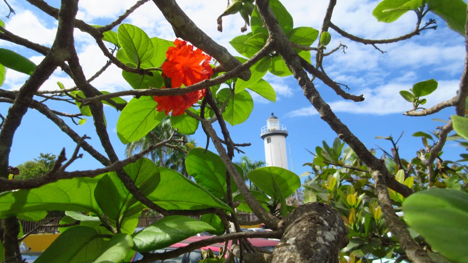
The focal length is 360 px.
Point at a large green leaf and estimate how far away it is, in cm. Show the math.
Location: (182, 193)
Opposite edges: (158, 186), (231, 209)
Apparent size = √((231 - 158)² + (209 - 186)²) = 77 px
Real size ≈ 13.9 cm
Distance from the camera = focal length · real size / apparent size = 360 · 13.9 / 77 = 65.0 cm
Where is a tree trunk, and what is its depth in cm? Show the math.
Location: (312, 236)
Opposite edges: (271, 261), (342, 220)
Apparent size = √((342 - 271)² + (261 - 220)²) = 82 px
Real size ≈ 13.1 cm
Distance from the camera = focal length · real size / apparent size = 360 · 13.1 / 82 = 57.5 cm
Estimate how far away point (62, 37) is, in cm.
57.2
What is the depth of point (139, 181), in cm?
64.5
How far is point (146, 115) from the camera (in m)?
0.946
